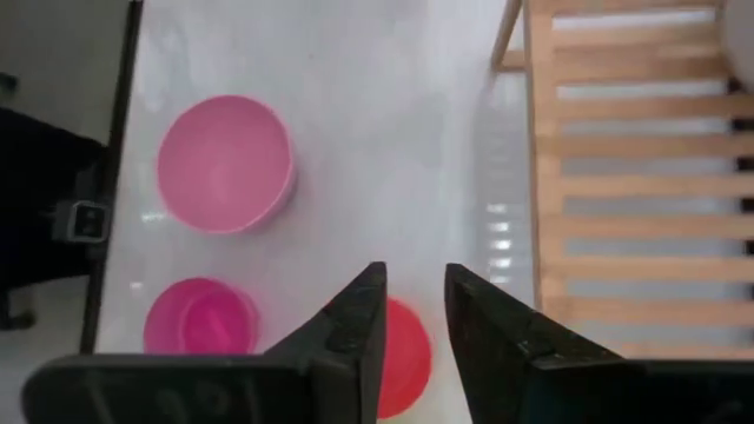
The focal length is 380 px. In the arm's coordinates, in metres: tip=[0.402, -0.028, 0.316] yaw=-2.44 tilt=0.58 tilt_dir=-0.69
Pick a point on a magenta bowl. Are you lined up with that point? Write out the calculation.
Magenta bowl: pixel (226, 170)
Going straight down, the gripper lands at: (423, 292)
Offset right in the picture ≈ -0.231 m
Offset up in the picture ≈ 0.142 m
Picture right, in the arm's axes = (cos(yaw), sin(yaw)) = (cos(-2.44), sin(-2.44)) = (-0.764, -0.645)
Picture up, in the arm's axes = (-sin(yaw), cos(yaw)) = (0.645, -0.764)
Move = offset right × picture right + offset up × picture up = -0.231 × (-0.764, -0.645) + 0.142 × (0.645, -0.764) = (0.268, 0.041) m
New position = tip + move = (0.402, -0.028) + (0.268, 0.041) = (0.670, 0.013) m
Distance to move = √(0.268² + 0.041²) = 0.271 m
Lined up (within 0.02 m)? 0.271 ≥ 0.02, so no
